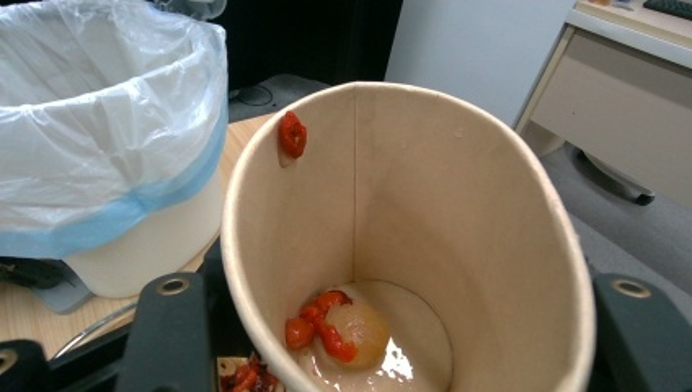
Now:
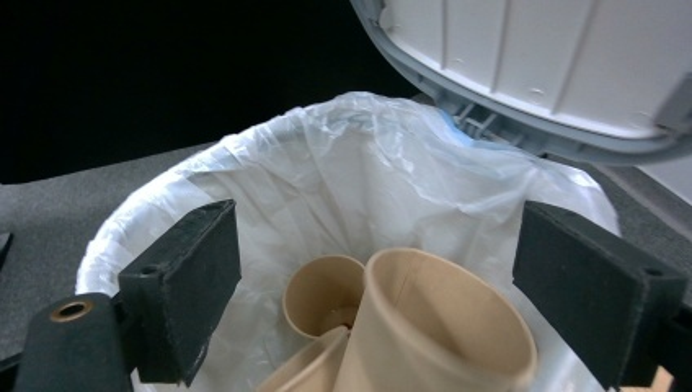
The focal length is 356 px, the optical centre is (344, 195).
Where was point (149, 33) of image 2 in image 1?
out of view
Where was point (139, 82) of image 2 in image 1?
out of view
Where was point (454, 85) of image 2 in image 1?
out of view
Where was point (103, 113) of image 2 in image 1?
out of view
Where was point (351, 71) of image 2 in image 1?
hidden
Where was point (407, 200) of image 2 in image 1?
[139, 58]
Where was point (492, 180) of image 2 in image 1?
[174, 33]
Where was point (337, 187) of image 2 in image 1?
[100, 62]
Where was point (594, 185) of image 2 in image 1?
[222, 29]
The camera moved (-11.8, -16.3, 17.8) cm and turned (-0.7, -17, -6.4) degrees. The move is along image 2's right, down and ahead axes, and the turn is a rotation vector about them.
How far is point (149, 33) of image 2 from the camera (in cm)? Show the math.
In image 1: out of view, so can't triangulate
Depth by eye ≈ 93.9 cm
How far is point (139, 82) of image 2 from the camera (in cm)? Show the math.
In image 1: out of view, so can't triangulate
Depth by eye ≈ 103.8 cm
